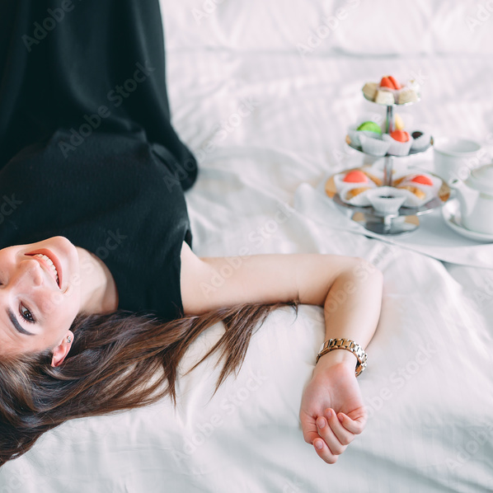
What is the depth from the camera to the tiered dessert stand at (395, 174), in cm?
129.7
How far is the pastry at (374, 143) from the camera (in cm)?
121.0
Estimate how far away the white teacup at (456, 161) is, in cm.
138.3
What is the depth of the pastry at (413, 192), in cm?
125.1
